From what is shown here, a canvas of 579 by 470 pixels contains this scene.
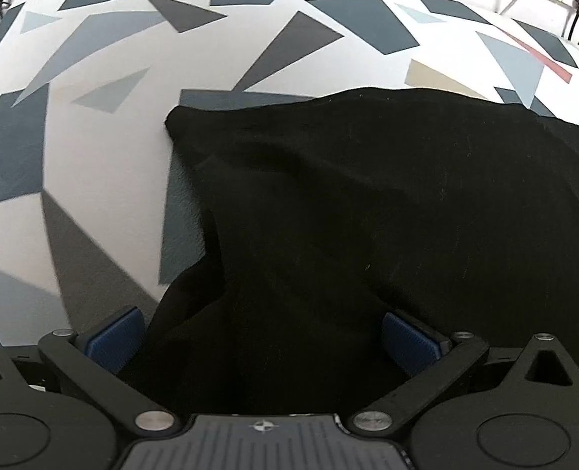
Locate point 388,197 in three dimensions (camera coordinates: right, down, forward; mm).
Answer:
(48, -18, 174)

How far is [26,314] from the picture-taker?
0.140 m

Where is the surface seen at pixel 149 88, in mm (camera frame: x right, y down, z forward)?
(-99, -105, 237)

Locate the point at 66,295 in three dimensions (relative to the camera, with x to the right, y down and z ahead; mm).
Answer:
(-104, 29, 149)

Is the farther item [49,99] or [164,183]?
[49,99]

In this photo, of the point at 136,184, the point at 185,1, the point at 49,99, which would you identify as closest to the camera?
the point at 136,184

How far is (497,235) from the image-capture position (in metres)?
0.170

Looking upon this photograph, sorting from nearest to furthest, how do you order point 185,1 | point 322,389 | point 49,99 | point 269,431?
point 269,431
point 322,389
point 49,99
point 185,1

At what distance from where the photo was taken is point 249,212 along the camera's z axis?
163mm

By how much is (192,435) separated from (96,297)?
0.389 ft

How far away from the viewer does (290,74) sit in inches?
10.25

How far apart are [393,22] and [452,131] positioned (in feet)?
0.704

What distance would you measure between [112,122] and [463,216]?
217mm

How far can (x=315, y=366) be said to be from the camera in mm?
128

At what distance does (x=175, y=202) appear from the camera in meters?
0.184

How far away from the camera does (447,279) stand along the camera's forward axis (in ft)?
0.514

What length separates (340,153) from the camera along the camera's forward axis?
0.190 meters

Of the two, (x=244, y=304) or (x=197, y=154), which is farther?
(x=197, y=154)

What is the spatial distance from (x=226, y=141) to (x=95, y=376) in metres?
0.156

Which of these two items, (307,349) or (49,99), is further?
(49,99)

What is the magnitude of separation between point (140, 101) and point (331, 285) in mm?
181

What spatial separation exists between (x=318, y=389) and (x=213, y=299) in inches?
2.11

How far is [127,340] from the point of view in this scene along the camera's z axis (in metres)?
0.115
